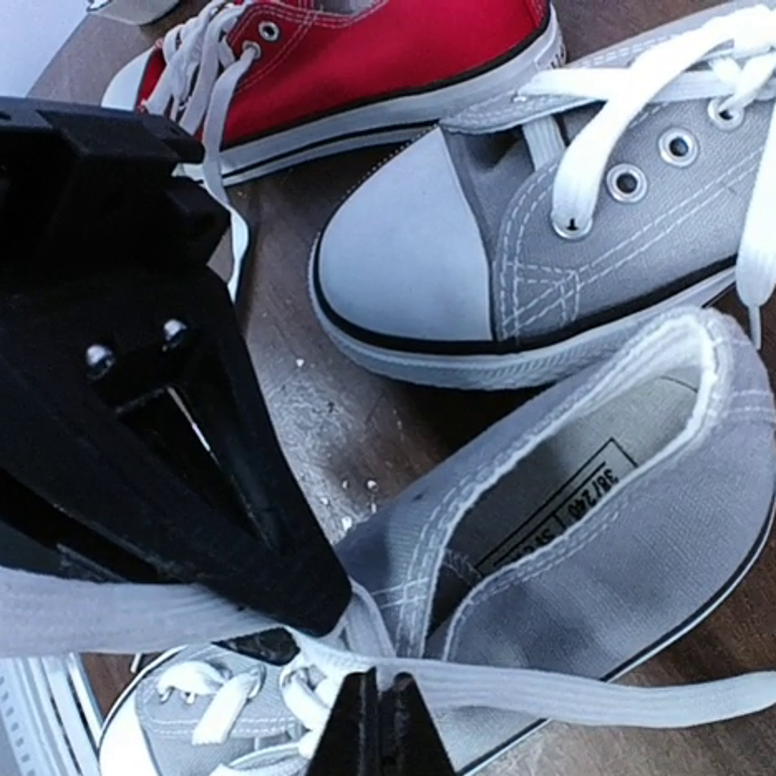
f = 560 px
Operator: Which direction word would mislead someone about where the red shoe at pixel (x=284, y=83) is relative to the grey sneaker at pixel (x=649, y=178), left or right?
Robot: right
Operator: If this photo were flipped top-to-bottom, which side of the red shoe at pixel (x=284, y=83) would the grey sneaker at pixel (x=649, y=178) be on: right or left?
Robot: right
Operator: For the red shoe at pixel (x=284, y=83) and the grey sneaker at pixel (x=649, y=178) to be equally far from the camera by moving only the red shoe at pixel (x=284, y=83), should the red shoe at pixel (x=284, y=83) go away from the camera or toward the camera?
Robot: toward the camera
